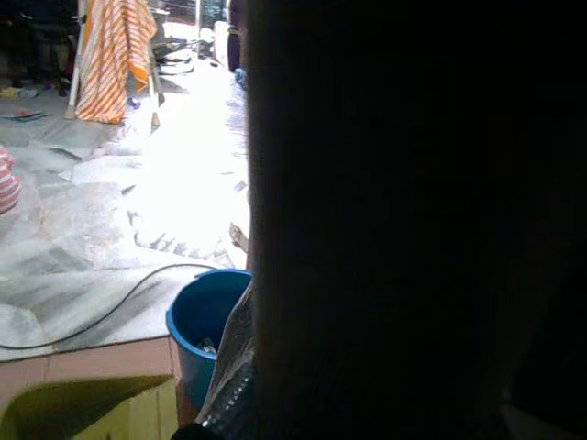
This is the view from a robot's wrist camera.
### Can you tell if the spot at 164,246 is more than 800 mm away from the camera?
Yes.

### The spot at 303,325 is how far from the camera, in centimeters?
6.9 cm.

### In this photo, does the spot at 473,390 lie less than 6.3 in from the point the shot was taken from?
Yes.

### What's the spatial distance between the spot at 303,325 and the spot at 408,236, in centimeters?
2.5 cm.

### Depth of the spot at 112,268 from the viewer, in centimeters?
124.5 cm.

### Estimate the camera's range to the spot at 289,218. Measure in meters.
0.064 m.

